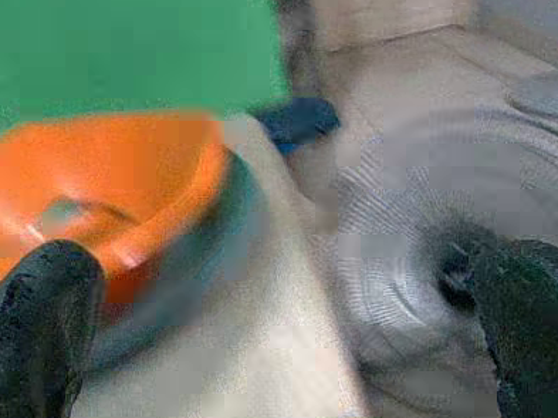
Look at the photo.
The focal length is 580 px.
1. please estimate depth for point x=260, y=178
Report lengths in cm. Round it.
37 cm
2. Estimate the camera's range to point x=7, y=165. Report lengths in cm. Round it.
34 cm
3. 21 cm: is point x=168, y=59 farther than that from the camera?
yes
